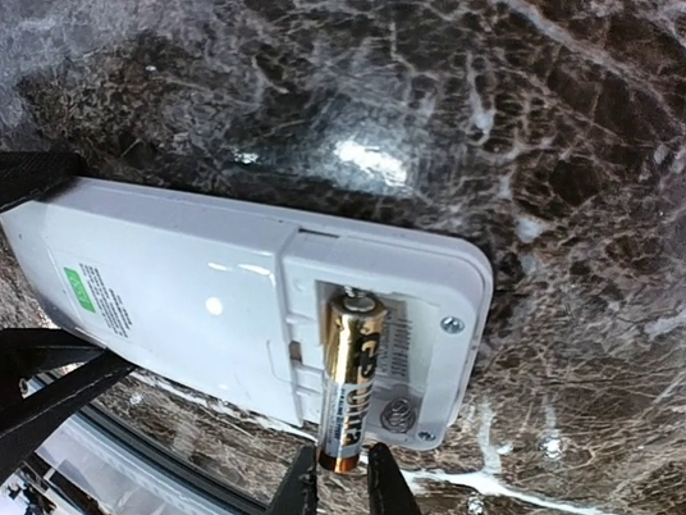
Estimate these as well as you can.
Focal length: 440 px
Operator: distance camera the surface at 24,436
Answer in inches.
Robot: About 4.0 inches
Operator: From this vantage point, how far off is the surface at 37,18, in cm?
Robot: About 7.9 centimeters
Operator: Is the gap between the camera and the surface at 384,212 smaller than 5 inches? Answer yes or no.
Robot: Yes
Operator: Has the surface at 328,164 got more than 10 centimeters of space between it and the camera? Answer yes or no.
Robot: No
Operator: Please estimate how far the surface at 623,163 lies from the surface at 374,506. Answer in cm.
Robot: About 7.2 centimeters
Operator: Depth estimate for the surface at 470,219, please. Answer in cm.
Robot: About 7.4 centimeters
